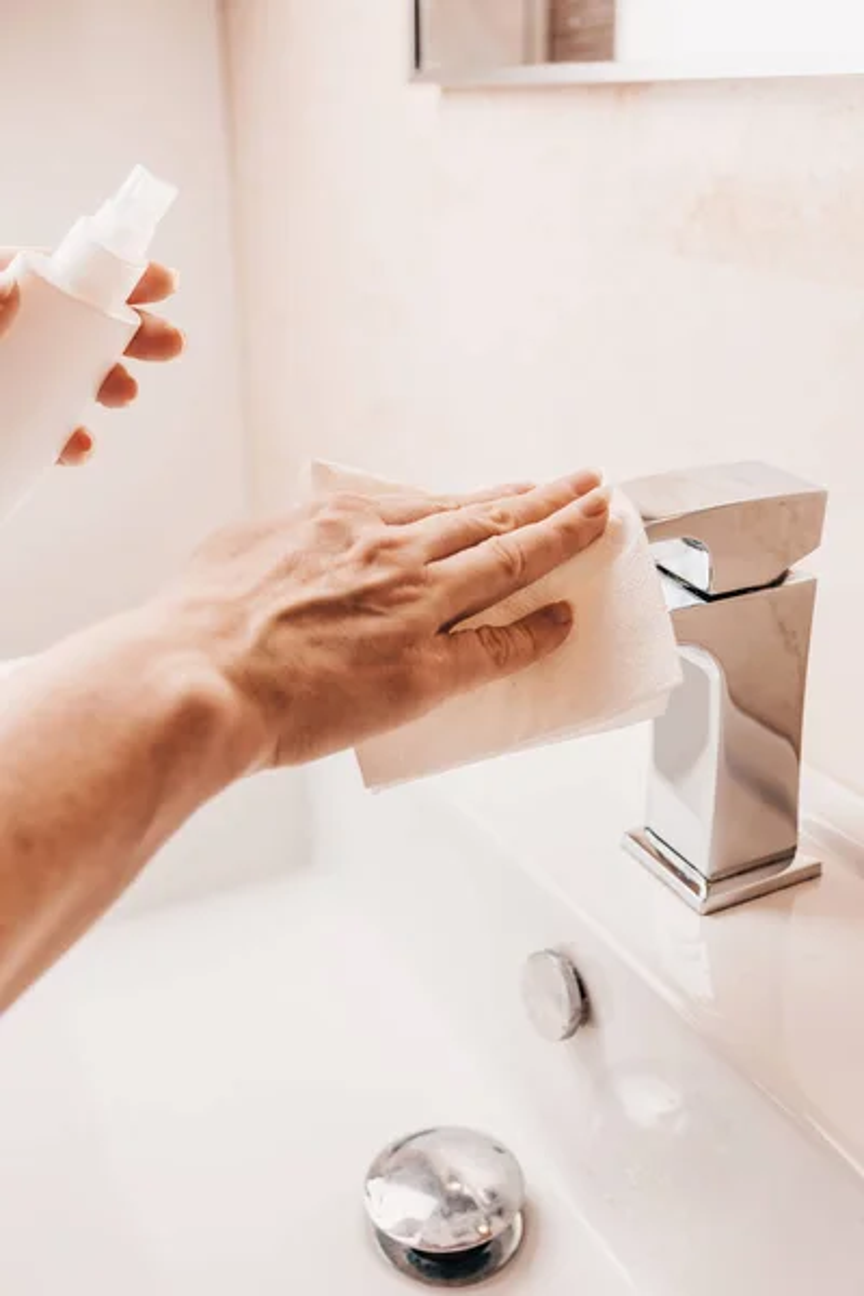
Longest side of the chrome faucet — how long? Reply in plain English. Around 0.169 meters long.
Edge to edge, how wide is the faucet lever handle? Reply in plain English. That'd be about 0.047 meters.
In the real world, how wide is the spray nozzle? Reply in plain English. Something like 0.019 meters.
If you measured straight from the drain stopper located at <446, 1206> to the faucet lever handle located at <729, 523> with a ruler, what would you get? Reply in plain English. Roughly 0.294 meters in a straight line.
Let's figure out how wide the drain stopper is. Reply in plain English. The drain stopper: about 0.065 meters.
